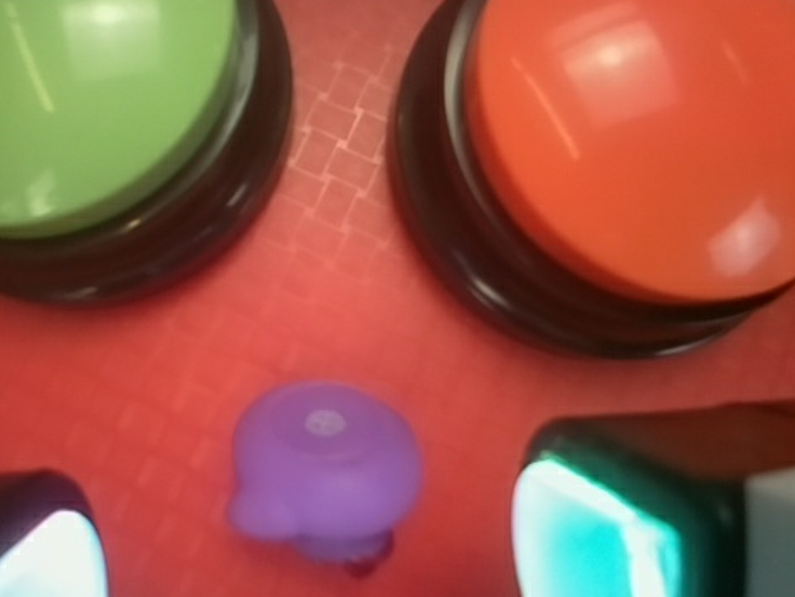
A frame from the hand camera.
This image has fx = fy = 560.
the purple toy broader than 5 centimeters
Reply YES or NO.
Answer: NO
Work out how far the green button @ [41, 64] is from the camera's viewpoint. Report lengths in cm. Number only.
Answer: 8.4
Give me the range from the camera to the orange-red button @ [664, 100]. Report lengths in cm. Number only.
Answer: 8.2
